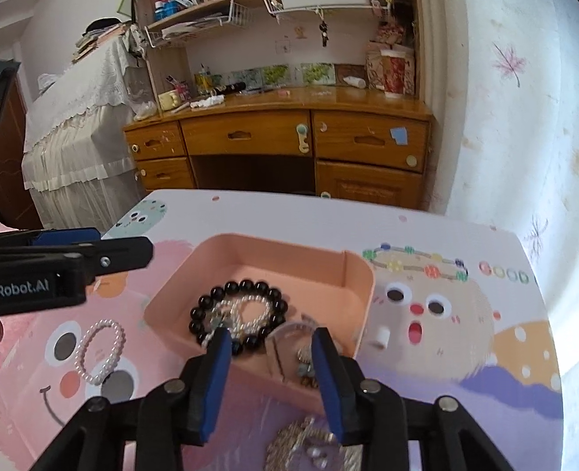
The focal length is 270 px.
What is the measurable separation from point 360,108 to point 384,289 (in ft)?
1.940

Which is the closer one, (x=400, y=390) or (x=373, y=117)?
(x=400, y=390)

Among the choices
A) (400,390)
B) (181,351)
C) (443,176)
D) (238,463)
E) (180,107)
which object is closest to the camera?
(238,463)

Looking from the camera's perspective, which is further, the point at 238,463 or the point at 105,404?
the point at 238,463

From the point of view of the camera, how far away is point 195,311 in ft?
0.777

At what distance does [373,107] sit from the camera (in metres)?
0.663

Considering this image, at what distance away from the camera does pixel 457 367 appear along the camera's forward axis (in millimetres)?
182

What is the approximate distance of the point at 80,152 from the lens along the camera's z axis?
101.5 centimetres

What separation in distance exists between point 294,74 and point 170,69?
2.093ft

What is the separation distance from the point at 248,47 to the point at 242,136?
66.9 centimetres

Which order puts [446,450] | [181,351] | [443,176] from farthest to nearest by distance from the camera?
[443,176] > [181,351] > [446,450]

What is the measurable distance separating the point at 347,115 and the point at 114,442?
0.796 m

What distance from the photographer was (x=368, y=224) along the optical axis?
34.9 cm

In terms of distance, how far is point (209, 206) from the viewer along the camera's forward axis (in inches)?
16.68

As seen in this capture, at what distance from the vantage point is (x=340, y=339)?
220mm

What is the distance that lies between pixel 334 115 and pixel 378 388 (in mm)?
758

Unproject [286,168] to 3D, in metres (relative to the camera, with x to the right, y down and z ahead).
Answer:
(-0.010, -0.329, 1.299)

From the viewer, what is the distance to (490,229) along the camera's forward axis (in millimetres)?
326

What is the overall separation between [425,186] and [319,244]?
597mm

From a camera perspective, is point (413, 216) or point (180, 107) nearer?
point (413, 216)

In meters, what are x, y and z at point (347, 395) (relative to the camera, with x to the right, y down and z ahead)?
(0.018, 0.048, 0.070)

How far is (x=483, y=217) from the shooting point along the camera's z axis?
0.379m

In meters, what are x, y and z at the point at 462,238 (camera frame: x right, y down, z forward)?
(0.237, -0.003, 0.315)
